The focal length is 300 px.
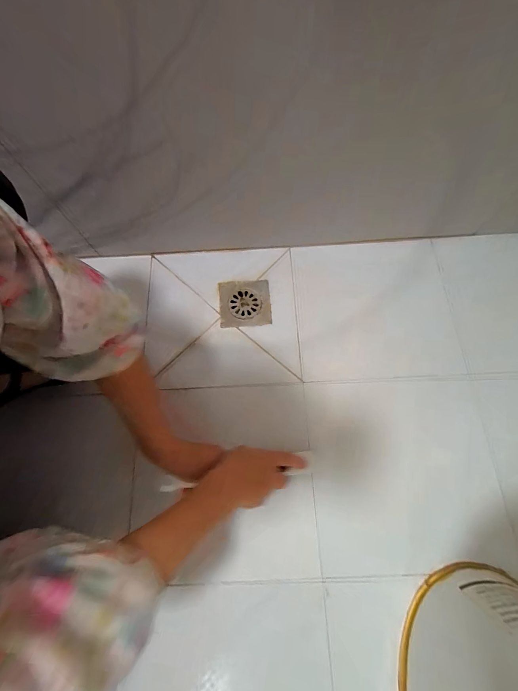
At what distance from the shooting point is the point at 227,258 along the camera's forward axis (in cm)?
62.9

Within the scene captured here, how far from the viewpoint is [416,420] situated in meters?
0.519

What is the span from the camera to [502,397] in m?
0.513

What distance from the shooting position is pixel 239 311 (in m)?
0.598

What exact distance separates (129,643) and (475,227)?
0.812 metres

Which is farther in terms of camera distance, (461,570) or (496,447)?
(496,447)

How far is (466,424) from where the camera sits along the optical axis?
1.673 ft

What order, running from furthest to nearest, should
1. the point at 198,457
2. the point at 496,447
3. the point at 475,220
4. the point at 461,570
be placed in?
the point at 475,220 → the point at 496,447 → the point at 461,570 → the point at 198,457

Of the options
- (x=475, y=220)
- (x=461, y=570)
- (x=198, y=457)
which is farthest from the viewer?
(x=475, y=220)

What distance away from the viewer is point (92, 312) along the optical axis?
272 millimetres

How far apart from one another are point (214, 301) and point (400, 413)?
41.0 cm

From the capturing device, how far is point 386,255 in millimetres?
615

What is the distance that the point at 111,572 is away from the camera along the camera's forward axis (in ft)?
0.766

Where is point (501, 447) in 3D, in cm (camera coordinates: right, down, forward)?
(40.4, 16.9, 49.6)

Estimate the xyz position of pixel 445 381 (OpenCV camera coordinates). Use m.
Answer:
(0.331, 0.064, 0.527)

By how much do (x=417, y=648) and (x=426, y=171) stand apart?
0.898 m

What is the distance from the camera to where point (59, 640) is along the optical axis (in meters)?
0.195

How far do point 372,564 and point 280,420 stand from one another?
251mm

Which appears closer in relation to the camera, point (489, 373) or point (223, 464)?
point (223, 464)

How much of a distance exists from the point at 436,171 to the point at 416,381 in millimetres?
338

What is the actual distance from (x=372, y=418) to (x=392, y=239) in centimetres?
37.7

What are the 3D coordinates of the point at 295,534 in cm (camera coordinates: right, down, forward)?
(5.7, 29.5, 46.4)

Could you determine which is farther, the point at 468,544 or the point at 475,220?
the point at 475,220
